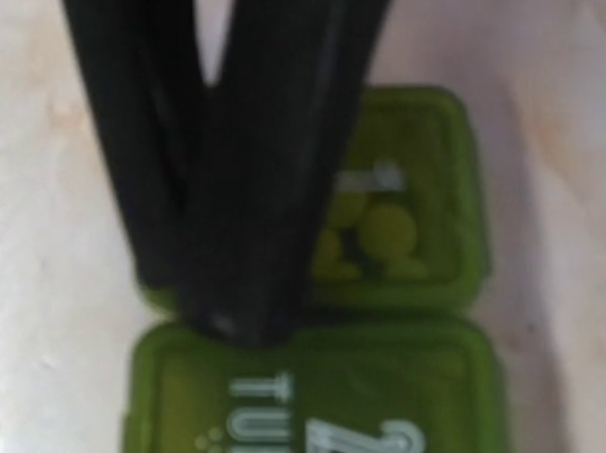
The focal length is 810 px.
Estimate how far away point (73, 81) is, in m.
0.133
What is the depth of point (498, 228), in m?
0.116
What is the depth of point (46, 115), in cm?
13.0
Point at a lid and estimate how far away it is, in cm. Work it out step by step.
Position in the image: (358, 414)
Opposite edges: (129, 414), (503, 414)
Apparent size = 503 - 129 = 374 px
Actual size: about 4.0 cm
Depth = focal length * actual size / apparent size = 810 * 4.0 / 374 = 8.7 cm
